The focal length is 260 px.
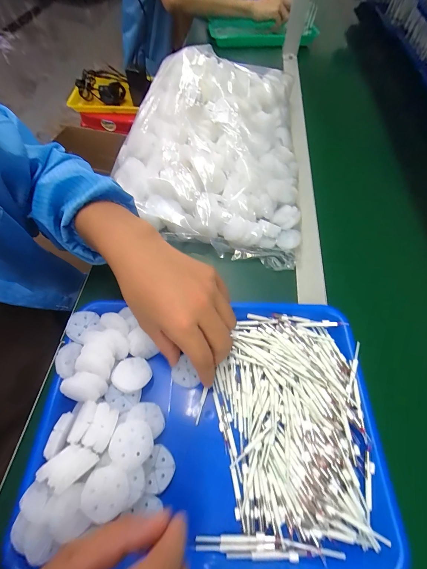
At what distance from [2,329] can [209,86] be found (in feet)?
1.63

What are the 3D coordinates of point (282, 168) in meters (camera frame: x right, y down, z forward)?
(0.112, -0.189, 0.423)

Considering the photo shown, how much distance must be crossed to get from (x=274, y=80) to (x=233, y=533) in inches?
26.61

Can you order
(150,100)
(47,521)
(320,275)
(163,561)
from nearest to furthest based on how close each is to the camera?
(163,561)
(47,521)
(320,275)
(150,100)

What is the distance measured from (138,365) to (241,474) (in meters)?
0.15

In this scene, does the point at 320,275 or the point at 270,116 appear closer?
the point at 320,275

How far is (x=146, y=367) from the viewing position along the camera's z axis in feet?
0.95

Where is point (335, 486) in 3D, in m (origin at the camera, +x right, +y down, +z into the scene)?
(0.111, 0.185, 0.238)

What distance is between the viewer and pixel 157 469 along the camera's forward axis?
9.94 inches

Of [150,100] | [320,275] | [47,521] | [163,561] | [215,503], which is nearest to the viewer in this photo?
[163,561]

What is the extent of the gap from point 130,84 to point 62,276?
33.47 inches

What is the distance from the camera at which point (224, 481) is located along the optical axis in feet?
0.83

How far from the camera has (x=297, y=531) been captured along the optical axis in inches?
9.19

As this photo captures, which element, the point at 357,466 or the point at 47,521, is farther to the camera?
the point at 357,466

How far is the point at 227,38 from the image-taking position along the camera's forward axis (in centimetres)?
78.9

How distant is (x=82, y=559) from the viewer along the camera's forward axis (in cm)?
15.6

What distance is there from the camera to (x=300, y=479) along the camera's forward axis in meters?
0.24

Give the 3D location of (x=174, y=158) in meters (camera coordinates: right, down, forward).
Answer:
(-0.061, -0.195, 0.404)

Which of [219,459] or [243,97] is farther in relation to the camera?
[243,97]

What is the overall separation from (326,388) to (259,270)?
18.1 cm

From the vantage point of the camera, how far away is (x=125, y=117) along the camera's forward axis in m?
0.90

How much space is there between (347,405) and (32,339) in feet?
1.19

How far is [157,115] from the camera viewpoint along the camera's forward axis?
45.2 cm
